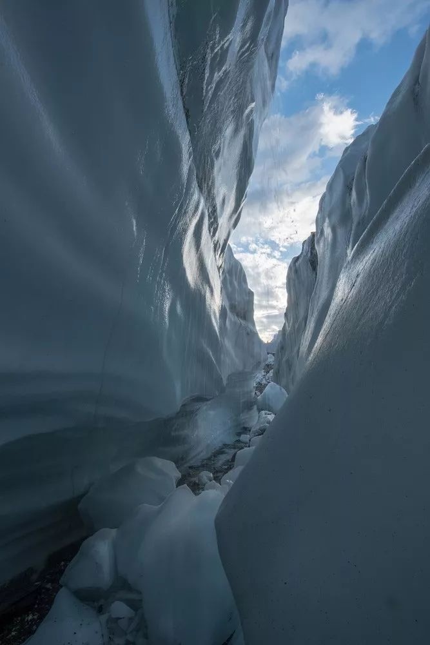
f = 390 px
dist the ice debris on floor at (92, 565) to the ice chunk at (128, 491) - 89 centimetres
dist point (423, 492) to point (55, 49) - 288 centimetres
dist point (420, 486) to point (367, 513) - 23 centimetres
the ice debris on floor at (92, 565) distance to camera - 245 centimetres
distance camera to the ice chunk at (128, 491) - 334 centimetres
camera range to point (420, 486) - 139 centimetres
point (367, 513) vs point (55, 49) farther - point (55, 49)
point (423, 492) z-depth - 138 centimetres
